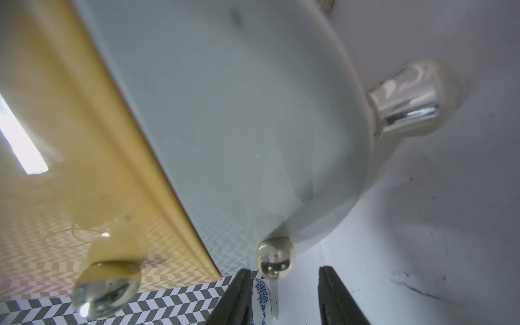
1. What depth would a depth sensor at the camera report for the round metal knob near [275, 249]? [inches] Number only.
3.7
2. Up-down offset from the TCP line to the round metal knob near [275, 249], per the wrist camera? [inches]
0.4 up
